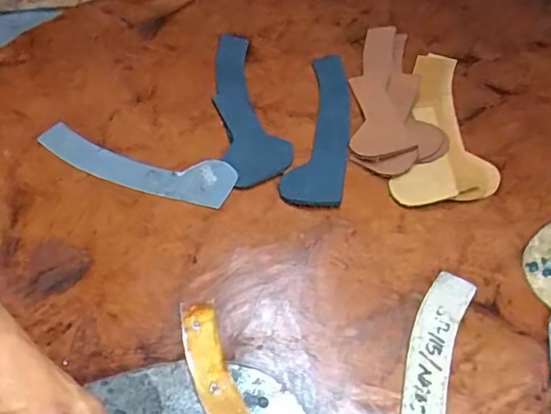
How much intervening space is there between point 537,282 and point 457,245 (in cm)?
6.9

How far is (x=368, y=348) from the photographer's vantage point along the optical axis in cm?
41.0

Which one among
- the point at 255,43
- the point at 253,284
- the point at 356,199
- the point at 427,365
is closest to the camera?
the point at 427,365

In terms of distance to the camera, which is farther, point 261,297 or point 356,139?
point 356,139

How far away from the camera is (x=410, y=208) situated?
1.582 feet

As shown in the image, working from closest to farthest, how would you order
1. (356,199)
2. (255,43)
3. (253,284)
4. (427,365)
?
(427,365), (253,284), (356,199), (255,43)

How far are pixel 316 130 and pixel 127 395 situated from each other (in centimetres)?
30.6

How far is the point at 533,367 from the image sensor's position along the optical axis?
15.78 inches

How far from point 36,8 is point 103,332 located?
450 mm

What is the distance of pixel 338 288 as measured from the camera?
0.440m

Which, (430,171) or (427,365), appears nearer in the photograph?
(427,365)

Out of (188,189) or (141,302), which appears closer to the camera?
(141,302)

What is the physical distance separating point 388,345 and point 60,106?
40.4 cm

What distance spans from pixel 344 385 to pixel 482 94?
359mm

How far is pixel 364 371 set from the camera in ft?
1.308

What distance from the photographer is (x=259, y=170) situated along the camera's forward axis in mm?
511

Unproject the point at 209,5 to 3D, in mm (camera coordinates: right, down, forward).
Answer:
(-83, -253, 681)

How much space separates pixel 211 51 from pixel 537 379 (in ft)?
1.528

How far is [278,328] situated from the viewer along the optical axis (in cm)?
41.9

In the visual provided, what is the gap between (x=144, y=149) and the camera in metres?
0.537

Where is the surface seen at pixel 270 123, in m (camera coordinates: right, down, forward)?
(-0.005, -0.085, 0.551)

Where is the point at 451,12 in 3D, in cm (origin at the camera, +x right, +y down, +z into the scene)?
(22.3, -24.7, 69.1)

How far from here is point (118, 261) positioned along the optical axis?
45.4 centimetres
